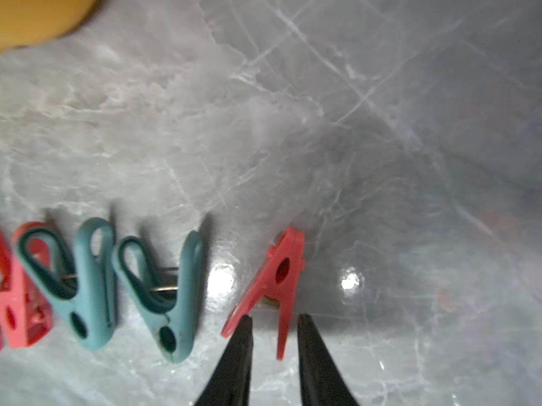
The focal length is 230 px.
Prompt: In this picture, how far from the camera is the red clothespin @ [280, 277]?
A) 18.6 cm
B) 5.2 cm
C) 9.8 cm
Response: C)

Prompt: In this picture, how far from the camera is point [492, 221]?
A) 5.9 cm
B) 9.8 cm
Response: B)

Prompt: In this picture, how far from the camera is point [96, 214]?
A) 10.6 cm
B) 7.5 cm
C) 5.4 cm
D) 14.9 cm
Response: A)

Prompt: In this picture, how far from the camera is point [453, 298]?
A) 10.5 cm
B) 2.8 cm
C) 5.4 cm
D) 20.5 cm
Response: A)

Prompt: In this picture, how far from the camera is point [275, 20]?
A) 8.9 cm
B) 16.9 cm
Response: A)

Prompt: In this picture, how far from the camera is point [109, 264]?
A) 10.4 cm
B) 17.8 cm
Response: A)

